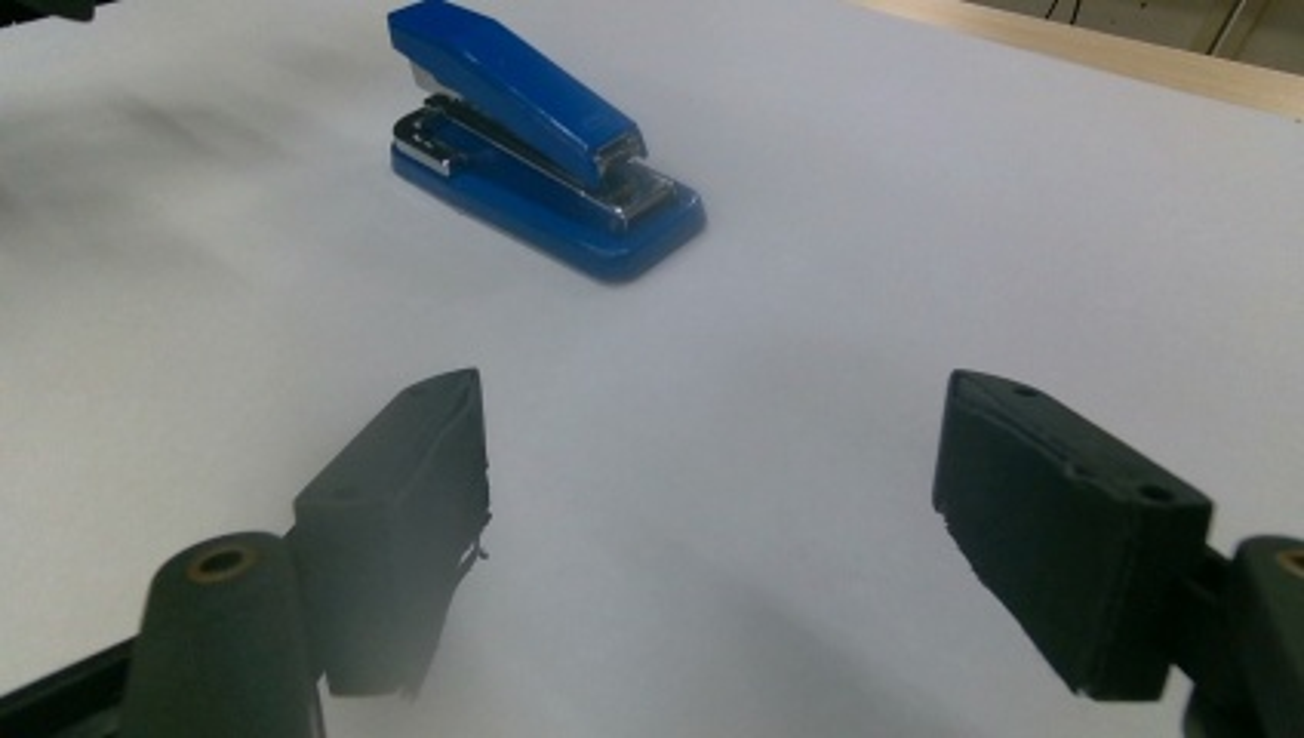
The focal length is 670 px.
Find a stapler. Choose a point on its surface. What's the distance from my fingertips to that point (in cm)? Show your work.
Where the fingertips would meet: at (703, 419), depth ≈ 11.2 cm
Stapler: at (515, 146), depth ≈ 23.5 cm
Forward = object depth - fingertip depth = 23.5 - 11.2 = 12.3 cm
Right of the fingertips ≈ -5.6 cm
Down from the fingertips ≈ -8.7 cm
Distance = sqrt(forward^2 + right^2 + down^2) = sqrt(12.3^2 + (-5.6)^2 + (-8.7)^2) = 16.1 cm
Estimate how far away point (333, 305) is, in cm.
21.7
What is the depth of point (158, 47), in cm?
37.4
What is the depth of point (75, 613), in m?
0.150
